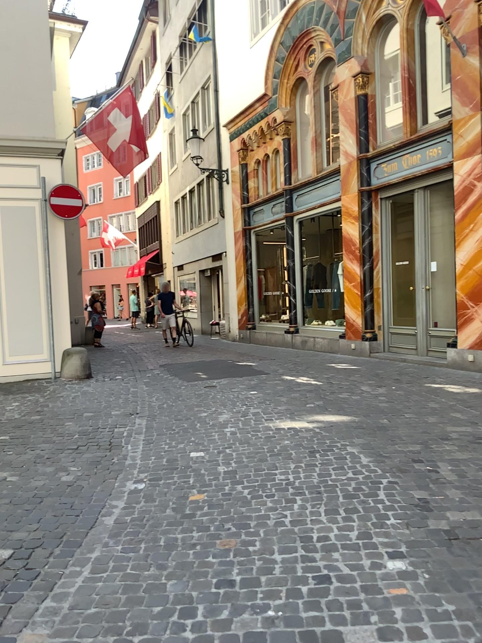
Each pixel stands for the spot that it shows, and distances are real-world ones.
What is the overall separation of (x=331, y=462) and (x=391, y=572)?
4.96 feet

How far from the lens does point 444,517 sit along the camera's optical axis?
9.69ft

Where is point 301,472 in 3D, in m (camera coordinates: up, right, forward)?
(-1.08, 0.42, 3.77)

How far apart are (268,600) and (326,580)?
0.30m

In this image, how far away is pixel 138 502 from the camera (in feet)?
11.2

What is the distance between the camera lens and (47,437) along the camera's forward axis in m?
4.93

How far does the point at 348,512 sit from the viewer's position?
10.1 feet

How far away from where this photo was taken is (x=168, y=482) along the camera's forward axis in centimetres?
372

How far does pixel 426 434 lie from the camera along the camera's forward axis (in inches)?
177

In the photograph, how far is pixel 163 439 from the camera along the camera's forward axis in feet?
15.5

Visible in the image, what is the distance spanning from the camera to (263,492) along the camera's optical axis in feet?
11.3

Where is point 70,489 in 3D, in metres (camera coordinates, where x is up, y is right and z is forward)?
(-1.16, -1.17, 3.65)

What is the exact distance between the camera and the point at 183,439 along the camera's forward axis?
471 cm

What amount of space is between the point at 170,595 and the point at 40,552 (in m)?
0.89

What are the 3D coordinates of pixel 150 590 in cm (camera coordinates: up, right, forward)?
(-122, -41, 240)
